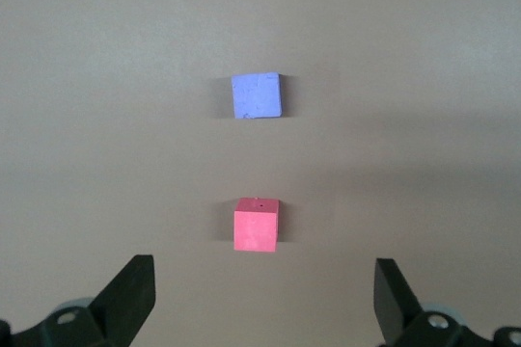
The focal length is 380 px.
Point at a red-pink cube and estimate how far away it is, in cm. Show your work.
Location: (255, 225)
Endpoints: (256, 198), (256, 251)
Span in pixels = 251 - 198 = 53 px
Physical span ≈ 7.9 cm
Depth = focal length · physical span / span in pixels = 380 · 7.9 / 53 = 56.6 cm
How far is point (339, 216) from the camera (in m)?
0.585
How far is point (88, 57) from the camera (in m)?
0.555
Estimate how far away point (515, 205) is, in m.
0.576
